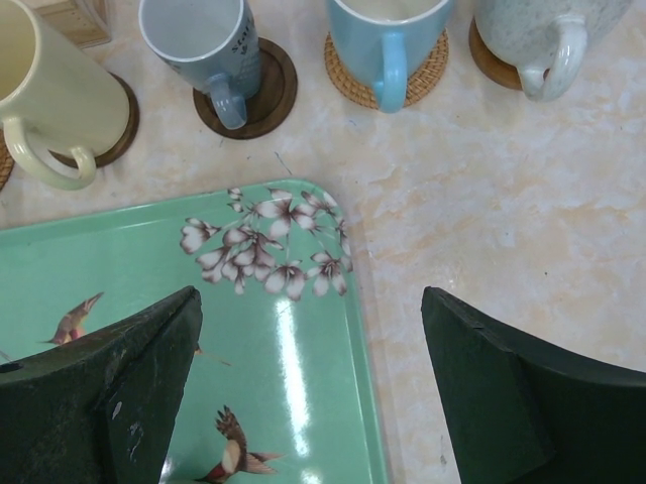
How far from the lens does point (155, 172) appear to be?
336 millimetres

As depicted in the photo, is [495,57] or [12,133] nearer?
[12,133]

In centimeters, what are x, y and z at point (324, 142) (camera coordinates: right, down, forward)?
(0.1, -8.4, 32.4)

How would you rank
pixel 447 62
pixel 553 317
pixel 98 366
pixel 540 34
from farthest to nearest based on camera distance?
1. pixel 447 62
2. pixel 553 317
3. pixel 540 34
4. pixel 98 366

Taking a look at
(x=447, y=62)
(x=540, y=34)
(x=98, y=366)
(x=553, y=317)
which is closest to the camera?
(x=98, y=366)

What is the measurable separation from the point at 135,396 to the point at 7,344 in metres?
0.322

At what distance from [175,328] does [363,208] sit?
0.216 m

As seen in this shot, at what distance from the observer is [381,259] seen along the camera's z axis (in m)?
0.310

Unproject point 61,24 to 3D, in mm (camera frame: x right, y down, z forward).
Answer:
(-216, -182, 322)

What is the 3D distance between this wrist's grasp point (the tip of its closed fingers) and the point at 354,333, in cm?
15.9

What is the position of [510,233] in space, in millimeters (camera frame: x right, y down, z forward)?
(144, -9, 302)

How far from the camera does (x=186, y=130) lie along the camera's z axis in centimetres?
33.7

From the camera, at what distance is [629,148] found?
300mm

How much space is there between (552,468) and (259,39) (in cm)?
35.1

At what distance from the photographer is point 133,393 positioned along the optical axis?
0.095 metres

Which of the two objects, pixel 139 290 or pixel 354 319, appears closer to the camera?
pixel 354 319

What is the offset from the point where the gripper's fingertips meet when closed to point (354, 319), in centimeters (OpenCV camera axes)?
(2.8, 3.5, 14.9)

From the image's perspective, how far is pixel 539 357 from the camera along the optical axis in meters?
0.082

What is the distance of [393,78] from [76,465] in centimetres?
21.6

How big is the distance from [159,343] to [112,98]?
278 millimetres

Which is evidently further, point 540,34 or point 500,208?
point 500,208

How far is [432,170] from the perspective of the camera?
31.3 centimetres

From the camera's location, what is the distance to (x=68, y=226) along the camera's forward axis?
1.075 feet

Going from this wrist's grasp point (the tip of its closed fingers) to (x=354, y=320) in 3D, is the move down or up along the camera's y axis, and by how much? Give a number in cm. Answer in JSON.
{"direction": "down", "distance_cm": 3.6}

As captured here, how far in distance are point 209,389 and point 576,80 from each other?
37.8 cm

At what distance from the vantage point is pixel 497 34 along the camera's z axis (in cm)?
27.1

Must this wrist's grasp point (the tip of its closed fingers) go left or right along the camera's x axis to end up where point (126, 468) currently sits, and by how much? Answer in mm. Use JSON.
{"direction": "left", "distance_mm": 42}
